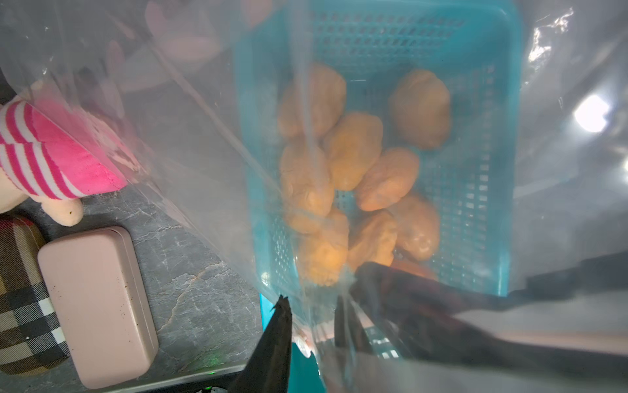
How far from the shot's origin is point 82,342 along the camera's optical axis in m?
0.239

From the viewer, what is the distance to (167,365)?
0.942 feet

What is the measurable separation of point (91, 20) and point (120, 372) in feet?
1.203

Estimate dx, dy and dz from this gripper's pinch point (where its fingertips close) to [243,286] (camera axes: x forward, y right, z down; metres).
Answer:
(0.197, -0.093, 0.072)

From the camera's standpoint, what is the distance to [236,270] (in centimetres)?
28.6

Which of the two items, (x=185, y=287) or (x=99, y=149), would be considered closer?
(x=99, y=149)

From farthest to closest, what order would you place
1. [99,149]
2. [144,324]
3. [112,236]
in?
[144,324]
[112,236]
[99,149]

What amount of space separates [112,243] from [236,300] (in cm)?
15.2

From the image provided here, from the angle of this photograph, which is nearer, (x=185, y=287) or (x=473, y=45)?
(x=473, y=45)

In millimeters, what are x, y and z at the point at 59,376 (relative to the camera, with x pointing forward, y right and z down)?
(265, -306, 213)

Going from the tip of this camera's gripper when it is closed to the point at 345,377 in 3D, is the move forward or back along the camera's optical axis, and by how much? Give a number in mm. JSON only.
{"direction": "back", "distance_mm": 34}

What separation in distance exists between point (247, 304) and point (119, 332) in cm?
13.8

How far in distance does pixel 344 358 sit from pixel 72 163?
0.259 m

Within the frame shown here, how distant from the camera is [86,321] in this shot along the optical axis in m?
0.236

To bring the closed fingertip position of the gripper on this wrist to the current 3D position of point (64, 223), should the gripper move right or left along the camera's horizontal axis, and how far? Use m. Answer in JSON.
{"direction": "left", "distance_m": 0.245}

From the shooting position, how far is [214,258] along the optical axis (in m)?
0.281

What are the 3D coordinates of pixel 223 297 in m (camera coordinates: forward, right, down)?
(0.290, -0.119, 0.136)

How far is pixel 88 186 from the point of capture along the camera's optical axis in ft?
0.667

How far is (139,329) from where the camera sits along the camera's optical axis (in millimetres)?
253

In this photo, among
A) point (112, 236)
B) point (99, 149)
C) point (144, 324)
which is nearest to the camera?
point (99, 149)

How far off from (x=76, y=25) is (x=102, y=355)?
1.095 ft

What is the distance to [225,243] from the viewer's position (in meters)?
0.274

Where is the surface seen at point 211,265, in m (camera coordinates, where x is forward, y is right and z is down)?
(0.281, -0.130, 0.093)

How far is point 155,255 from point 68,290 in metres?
0.078

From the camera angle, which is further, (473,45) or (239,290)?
(239,290)

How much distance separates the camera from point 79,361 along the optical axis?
24.2 centimetres

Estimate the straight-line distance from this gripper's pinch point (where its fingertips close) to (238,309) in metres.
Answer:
0.247
